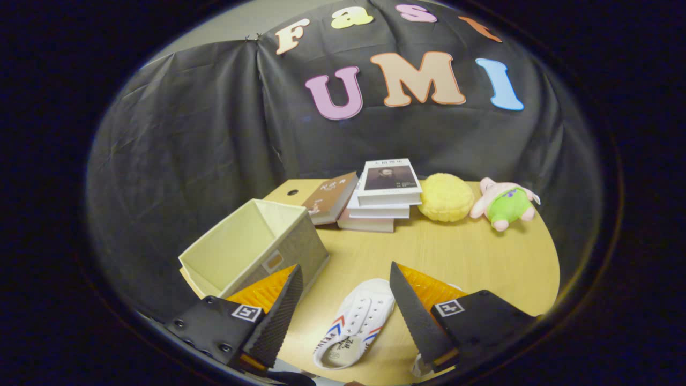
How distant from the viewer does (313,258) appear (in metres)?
0.351

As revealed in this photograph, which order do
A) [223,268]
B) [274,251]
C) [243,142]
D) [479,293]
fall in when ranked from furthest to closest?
[243,142], [223,268], [274,251], [479,293]

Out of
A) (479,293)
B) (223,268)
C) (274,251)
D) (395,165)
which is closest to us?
(479,293)

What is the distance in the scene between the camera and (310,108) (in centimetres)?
83.5

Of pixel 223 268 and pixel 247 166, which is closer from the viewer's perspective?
pixel 223 268

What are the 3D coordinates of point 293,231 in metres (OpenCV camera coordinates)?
(-0.090, 0.061, 0.283)

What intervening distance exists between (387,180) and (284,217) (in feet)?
0.977

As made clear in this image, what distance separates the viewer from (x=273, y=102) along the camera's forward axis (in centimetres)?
85.0

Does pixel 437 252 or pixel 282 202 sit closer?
pixel 437 252

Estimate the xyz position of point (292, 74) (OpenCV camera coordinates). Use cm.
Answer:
(-31.4, -82.7, 72.3)

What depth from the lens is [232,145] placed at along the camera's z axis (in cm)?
77.9

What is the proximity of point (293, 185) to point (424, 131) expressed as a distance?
71.1 cm

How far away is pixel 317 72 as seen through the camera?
674mm

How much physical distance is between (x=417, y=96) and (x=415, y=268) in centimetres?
74.9

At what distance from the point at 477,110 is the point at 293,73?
97.9 centimetres

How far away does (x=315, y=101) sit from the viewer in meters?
0.799

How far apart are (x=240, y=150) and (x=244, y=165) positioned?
0.105 metres

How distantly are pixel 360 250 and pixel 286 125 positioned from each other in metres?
0.940

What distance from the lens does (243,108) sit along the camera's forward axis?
0.760 m

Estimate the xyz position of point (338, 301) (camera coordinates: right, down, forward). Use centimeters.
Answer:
(-1.7, 23.6, 30.0)

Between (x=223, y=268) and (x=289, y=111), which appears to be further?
(x=289, y=111)

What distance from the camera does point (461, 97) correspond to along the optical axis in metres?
0.502

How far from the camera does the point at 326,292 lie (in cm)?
32.4
